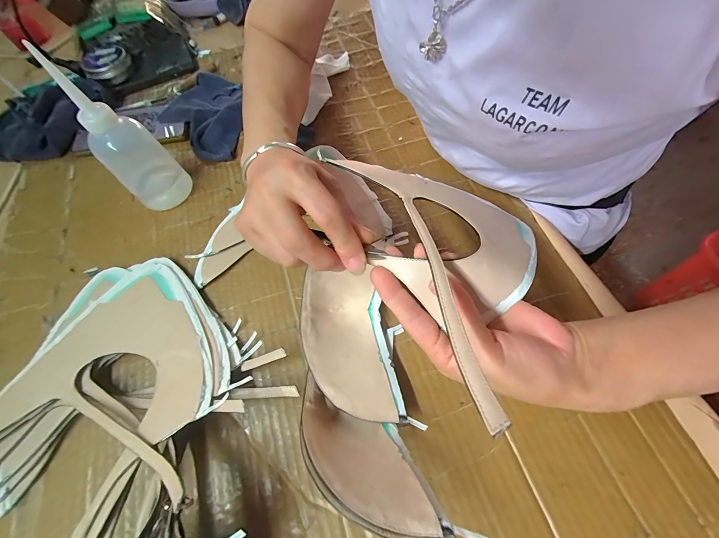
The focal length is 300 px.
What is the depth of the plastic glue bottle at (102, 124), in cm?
32.1
